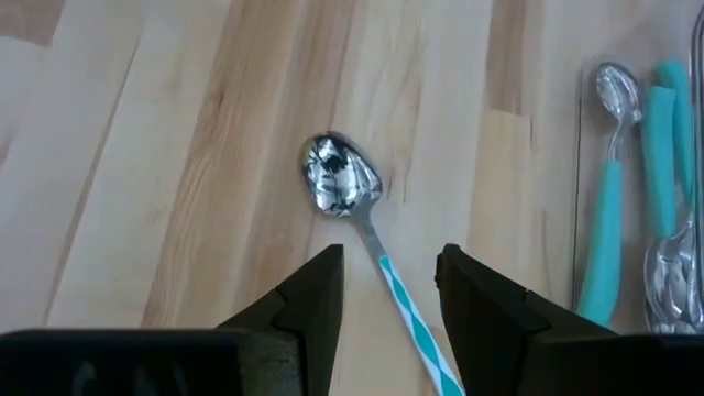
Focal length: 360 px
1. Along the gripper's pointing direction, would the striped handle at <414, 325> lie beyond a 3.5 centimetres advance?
Yes
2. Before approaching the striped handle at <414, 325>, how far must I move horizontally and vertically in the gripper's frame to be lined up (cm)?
2.2 centimetres right, 7.9 centimetres down
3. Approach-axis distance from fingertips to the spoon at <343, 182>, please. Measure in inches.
~3.9 inches
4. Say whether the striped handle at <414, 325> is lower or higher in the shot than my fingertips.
Lower
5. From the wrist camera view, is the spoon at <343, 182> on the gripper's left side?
Yes
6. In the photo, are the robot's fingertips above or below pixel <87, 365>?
Above
